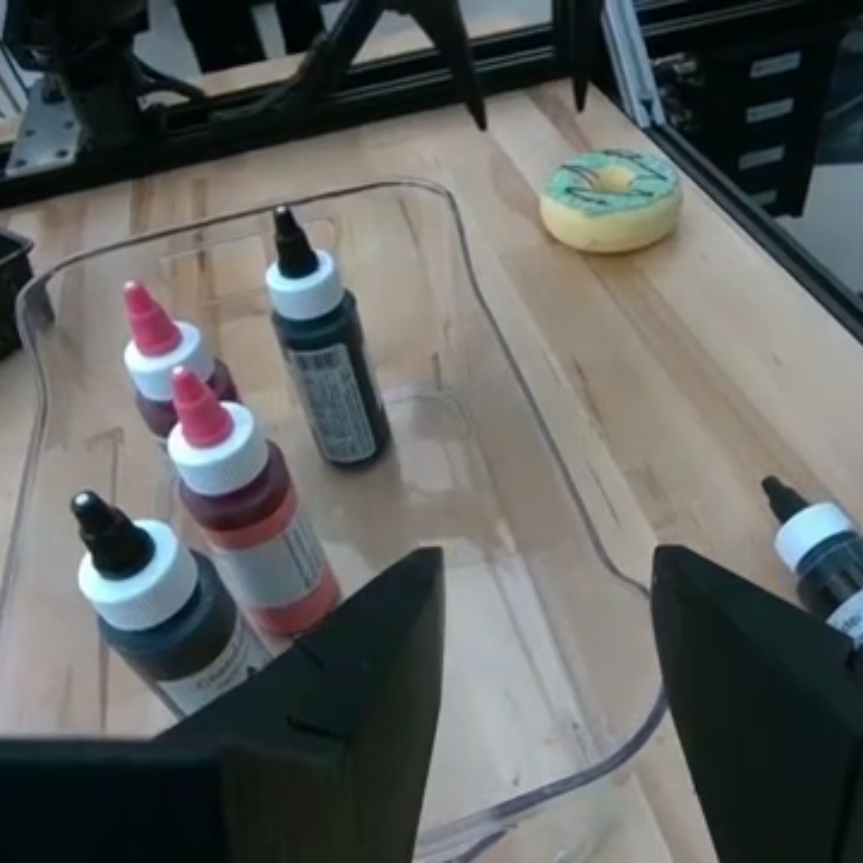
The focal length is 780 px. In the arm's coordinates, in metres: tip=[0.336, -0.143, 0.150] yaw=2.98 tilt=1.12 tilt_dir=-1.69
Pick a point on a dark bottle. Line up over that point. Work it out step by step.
Dark bottle: pixel (857, 588)
Going straight down, the gripper lands: below the picture
Gap right in the picture ≈ 0.101 m
Gap up in the picture ≈ 0.079 m
Picture right, in the arm's axes = (cos(yaw), sin(yaw)) = (cos(2.98), sin(2.98)) = (-0.987, 0.161)
Picture up, in the arm's axes = (-sin(yaw), cos(yaw)) = (-0.161, -0.987)
Move = gap right × picture right + gap up × picture up = 0.101 × (-0.987, 0.161) + 0.079 × (-0.161, -0.987) = (-0.112, -0.062) m
Target = tip + move = (0.336, -0.143) + (-0.112, -0.062) = (0.224, -0.205) m
Length of the move = √((-0.112)² + (-0.062)²) = 0.128 m
Lined up before moving (within 0.02 m)? 0.128 ≥ 0.02, so no
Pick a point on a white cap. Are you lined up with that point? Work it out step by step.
White cap: pixel (137, 600)
Going straight down, the gripper lands: below the picture
Gap right in the picture ≈ -0.108 m
Gap up in the picture ≈ 0.048 m
Picture right, in the arm's axes = (cos(yaw), sin(yaw)) = (cos(2.98), sin(2.98)) = (-0.987, 0.161)
Picture up, in the arm's axes = (-sin(yaw), cos(yaw)) = (-0.161, -0.987)
Move = gap right × picture right + gap up × picture up = -0.108 × (-0.987, 0.161) + 0.048 × (-0.161, -0.987) = (0.099, -0.065) m
Target = tip + move = (0.336, -0.143) + (0.099, -0.065) = (0.435, -0.208) m
Length of the move = √(0.099² + (-0.065)²) = 0.118 m
Lined up (within 0.02 m)? 0.118 ≥ 0.02, so no
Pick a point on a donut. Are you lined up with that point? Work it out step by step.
Donut: pixel (612, 195)
Going straight down, the gripper lands: below the picture
Gap right in the picture ≈ 0.050 m
Gap up in the picture ≈ 0.345 m
Picture right, in the arm's axes = (cos(yaw), sin(yaw)) = (cos(2.98), sin(2.98)) = (-0.987, 0.161)
Picture up, in the arm's axes = (-sin(yaw), cos(yaw)) = (-0.161, -0.987)
Move = gap right × picture right + gap up × picture up = 0.050 × (-0.987, 0.161) + 0.345 × (-0.161, -0.987) = (-0.105, -0.332) m
Target = tip + move = (0.336, -0.143) + (-0.105, -0.332) = (0.231, -0.475) m
Length of the move = √((-0.105)² + (-0.332)²) = 0.348 m
Lined up (within 0.02 m)? 0.348 ≥ 0.02, so no
